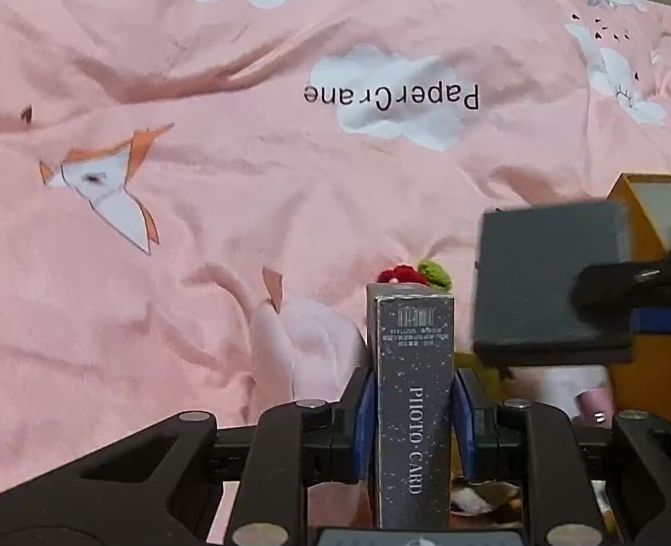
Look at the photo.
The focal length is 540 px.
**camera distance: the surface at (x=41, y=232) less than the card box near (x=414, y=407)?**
no

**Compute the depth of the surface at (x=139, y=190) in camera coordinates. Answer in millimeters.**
353 mm

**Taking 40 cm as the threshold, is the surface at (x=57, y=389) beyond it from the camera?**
no

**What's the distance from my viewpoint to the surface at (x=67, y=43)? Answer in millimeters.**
372 mm

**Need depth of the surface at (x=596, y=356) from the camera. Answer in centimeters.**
18.5 cm

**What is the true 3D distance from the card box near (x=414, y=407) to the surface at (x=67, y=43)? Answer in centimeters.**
40.6 cm

